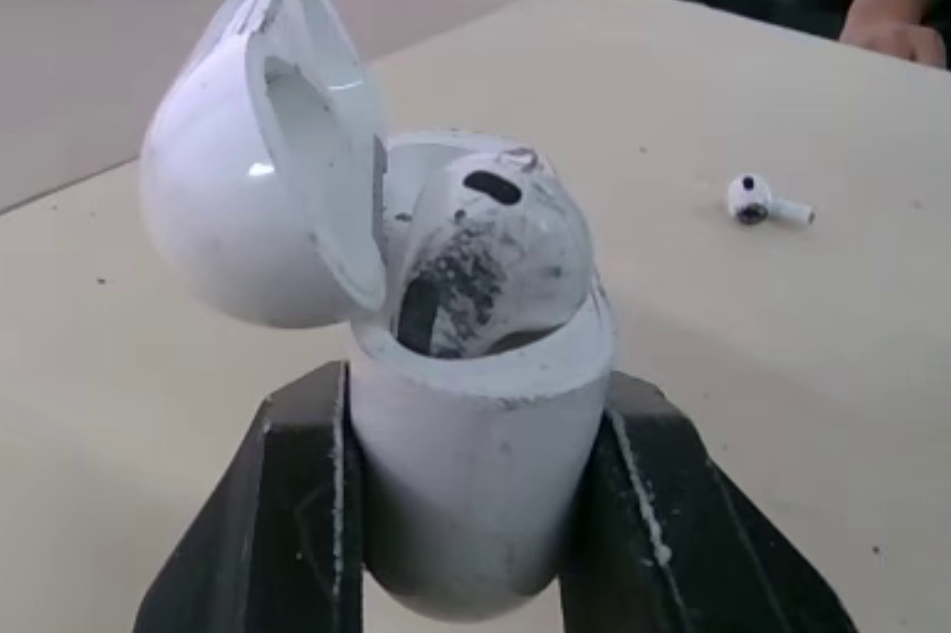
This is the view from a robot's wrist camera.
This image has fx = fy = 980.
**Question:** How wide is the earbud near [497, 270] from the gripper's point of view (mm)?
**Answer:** approximately 14mm

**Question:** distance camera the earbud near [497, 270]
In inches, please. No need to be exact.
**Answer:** approximately 3in

